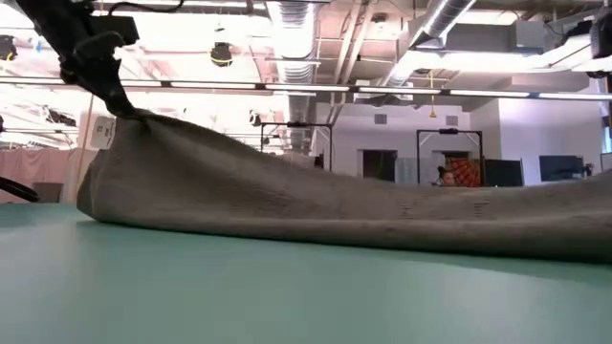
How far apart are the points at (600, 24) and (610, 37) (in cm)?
1.7
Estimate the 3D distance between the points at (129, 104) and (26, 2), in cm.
16.1
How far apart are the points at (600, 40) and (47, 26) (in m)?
0.619
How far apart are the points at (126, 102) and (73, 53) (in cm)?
10.9
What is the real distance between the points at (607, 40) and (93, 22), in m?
0.588
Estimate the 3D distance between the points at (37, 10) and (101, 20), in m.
0.068
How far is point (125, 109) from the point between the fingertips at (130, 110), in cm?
0.9
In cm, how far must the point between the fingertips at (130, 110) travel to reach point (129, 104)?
1.0
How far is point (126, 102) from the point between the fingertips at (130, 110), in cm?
1.4
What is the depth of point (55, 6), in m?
0.397
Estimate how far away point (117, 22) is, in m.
0.446
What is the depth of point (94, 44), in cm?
37.3
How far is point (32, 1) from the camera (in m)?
0.387
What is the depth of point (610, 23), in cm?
27.5
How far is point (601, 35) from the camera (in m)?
0.290
